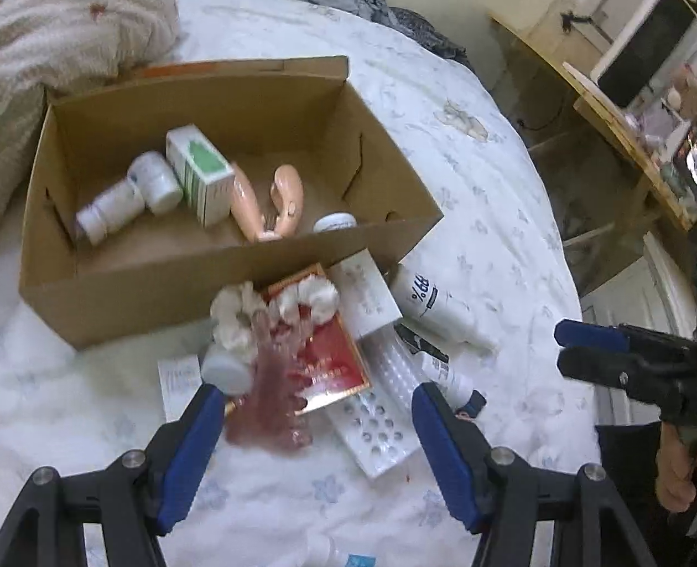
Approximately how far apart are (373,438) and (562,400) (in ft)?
0.856

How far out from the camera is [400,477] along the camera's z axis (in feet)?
0.752

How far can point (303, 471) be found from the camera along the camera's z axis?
209 millimetres

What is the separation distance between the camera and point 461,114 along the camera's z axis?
56.3 centimetres

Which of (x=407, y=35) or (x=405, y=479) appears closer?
(x=405, y=479)

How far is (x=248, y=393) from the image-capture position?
203 millimetres

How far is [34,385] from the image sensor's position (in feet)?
0.515

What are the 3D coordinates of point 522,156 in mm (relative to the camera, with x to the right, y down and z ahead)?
(342, -247, 573)

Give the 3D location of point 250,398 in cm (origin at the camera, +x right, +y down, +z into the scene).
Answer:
(-6.2, 7.3, 20.2)

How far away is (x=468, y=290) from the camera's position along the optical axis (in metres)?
0.356

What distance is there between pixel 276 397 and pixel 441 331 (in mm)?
170

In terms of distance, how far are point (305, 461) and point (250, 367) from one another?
0.080m

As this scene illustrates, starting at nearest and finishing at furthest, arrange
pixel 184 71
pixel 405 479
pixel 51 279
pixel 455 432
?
pixel 455 432 → pixel 51 279 → pixel 405 479 → pixel 184 71

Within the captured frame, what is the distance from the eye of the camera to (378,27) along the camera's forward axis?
0.759m

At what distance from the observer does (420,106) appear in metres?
0.534

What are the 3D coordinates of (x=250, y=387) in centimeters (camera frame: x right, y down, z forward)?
(-6.1, 6.6, 20.2)

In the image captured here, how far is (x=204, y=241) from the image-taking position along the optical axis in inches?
10.67

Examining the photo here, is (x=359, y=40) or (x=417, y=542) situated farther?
(x=359, y=40)

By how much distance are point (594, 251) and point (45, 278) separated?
1.228 metres

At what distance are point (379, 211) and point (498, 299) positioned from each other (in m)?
0.177

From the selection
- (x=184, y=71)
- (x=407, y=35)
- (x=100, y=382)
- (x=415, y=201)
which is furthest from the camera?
(x=407, y=35)

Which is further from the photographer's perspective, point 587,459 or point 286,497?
point 587,459

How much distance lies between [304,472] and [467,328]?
192 mm
